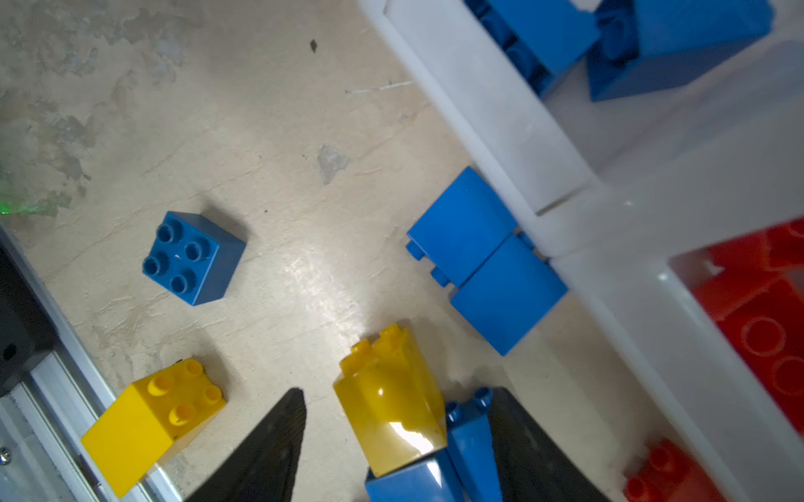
Question: How far should the end effector advance along its axis to be level with the small blue brick at <472, 434> in meters?
Answer: 0.015m

Question: How far would the fingers have to move in a straight line to touch the yellow brick at <392, 404> in meters?
Answer: 0.021m

Question: Check the wrist cam and decide if the hand goes up or down to aim at the small blue brick at <472, 434>.
A: down
B: up
Answer: A

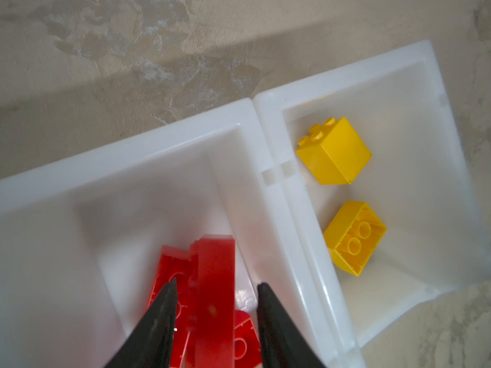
Question: How far would the fingers have to move in a straight line to touch the blurred red oblong brick at <216, 303> in meters?
Answer: 0.008m

